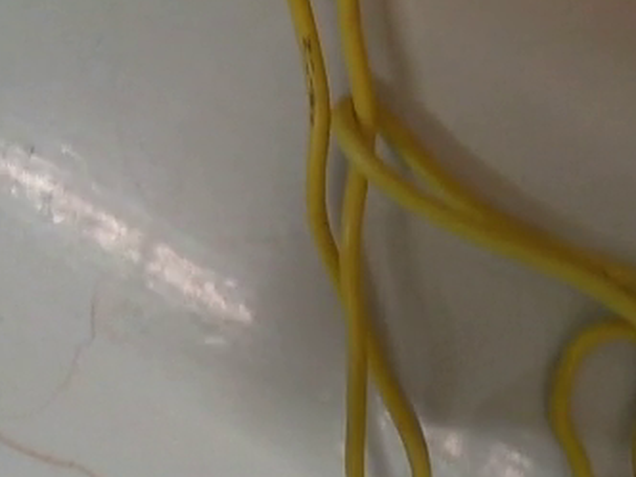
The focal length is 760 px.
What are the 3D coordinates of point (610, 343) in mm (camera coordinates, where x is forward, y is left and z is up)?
(105, -41, -15)

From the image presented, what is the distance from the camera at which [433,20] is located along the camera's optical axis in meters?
0.099

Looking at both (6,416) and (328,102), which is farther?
(6,416)

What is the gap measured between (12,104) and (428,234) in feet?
0.210

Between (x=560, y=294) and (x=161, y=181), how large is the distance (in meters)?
0.059

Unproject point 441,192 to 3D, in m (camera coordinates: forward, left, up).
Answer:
(0.103, -0.017, 0.006)

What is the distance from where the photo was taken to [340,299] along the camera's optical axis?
110mm

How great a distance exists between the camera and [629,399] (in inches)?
4.18

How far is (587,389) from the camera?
0.107 meters

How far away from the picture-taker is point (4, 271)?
0.120 m

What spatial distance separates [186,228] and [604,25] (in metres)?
0.062

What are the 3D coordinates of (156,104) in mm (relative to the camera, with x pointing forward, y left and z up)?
(109, 23, 19)

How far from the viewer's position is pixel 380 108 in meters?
0.103

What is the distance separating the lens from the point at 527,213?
10.3 cm

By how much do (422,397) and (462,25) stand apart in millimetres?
53

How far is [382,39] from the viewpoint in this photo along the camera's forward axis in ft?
0.332

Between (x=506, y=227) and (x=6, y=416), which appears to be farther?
(x=6, y=416)

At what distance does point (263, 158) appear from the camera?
0.108 metres
